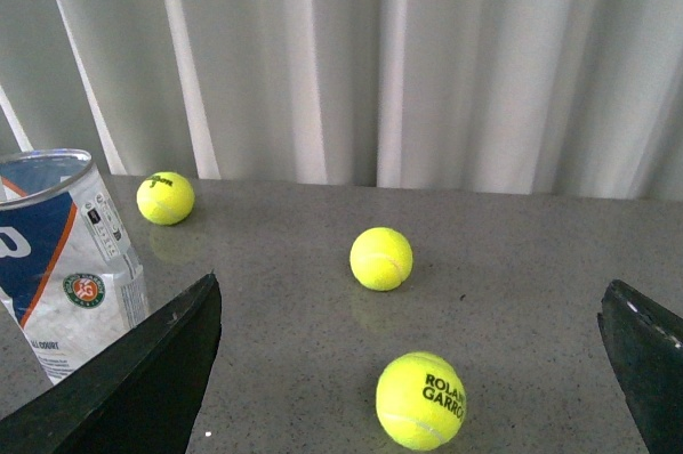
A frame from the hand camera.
Question: Is the can at (63,262) located on the left relative to the gripper in this image? Answer yes or no.
Answer: yes

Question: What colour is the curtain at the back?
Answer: Light grey

Question: How far does the arm still need to advance before the fingertips are even with the can at (63,262), in metres?
Answer: 0.120

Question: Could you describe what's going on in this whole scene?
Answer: Three tennis balls sit spread out on a dark, speckled surface, with an open-topped ball container standing at the left. Pale curtains hang in the background. Two dark gripper fingers reach in from the lower left and right edges.

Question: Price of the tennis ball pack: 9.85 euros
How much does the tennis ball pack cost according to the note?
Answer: The tennis ball pack costs 9.85 euros.

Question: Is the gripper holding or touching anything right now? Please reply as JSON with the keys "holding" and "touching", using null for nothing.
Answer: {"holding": null, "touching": null}

